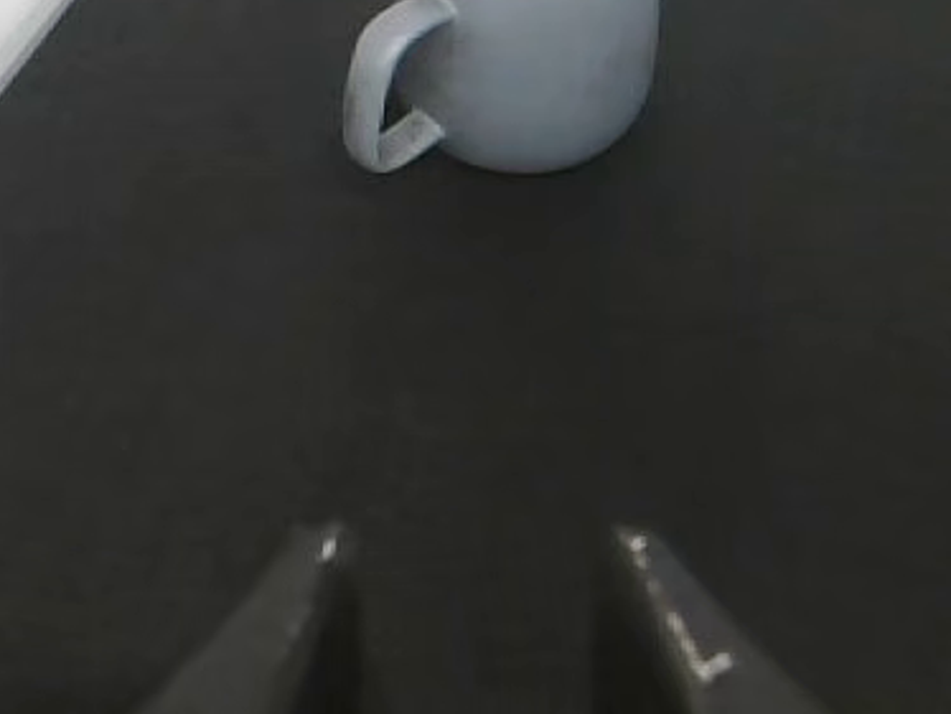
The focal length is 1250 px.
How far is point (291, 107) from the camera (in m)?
0.42
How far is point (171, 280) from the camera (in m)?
0.37
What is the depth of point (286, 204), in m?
0.39
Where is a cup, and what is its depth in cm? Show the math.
Pixel: (517, 34)
Edges: (395, 2), (657, 2)
Apparent span = 657 - 395 = 262 px
Actual span ~ 8.3 cm
Distance from the camera = focal length * actual span / apparent span = 1250 * 8.3 / 262 = 39.6 cm
